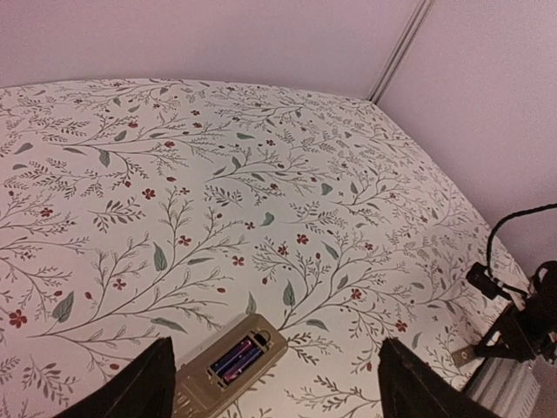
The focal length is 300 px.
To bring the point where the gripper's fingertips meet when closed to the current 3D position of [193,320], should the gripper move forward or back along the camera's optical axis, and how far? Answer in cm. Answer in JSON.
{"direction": "forward", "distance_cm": 16.1}

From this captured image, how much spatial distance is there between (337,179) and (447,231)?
25.1 centimetres

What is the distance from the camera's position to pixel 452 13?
0.63m

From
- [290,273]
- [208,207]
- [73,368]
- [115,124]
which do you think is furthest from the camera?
[115,124]

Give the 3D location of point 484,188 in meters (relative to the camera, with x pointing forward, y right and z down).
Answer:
(0.659, 0.554, -0.045)

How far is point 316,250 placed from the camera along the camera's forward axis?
1.203ft

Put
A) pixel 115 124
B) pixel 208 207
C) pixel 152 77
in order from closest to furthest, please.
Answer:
pixel 208 207
pixel 115 124
pixel 152 77

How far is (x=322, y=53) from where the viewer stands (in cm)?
69.9

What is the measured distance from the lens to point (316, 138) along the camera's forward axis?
22.39 inches

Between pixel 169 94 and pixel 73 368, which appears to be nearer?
pixel 73 368

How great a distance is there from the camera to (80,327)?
207mm

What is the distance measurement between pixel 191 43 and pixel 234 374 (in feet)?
1.91

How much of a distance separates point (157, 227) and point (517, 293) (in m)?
0.44

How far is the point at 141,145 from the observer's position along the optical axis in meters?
0.39

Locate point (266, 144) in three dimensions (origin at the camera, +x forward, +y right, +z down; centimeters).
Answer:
(49.4, -1.6, -10.3)

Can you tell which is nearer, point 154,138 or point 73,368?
point 73,368

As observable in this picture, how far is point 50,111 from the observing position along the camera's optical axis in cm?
37.0

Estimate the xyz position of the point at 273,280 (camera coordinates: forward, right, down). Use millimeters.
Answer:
(316, -3, 82)

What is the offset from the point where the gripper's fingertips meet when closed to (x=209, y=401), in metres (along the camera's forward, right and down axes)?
(0.097, -0.052, 0.099)

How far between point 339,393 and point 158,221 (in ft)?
0.86

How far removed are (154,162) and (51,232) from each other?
0.551 feet

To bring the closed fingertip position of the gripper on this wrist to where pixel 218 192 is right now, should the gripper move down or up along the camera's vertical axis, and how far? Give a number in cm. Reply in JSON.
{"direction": "up", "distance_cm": 6.9}

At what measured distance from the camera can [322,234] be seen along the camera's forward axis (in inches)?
15.33

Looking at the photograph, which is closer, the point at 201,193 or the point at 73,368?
the point at 73,368

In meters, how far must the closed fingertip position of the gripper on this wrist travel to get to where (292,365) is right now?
0.19

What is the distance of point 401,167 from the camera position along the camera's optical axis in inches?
24.31

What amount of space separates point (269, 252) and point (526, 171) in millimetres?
678
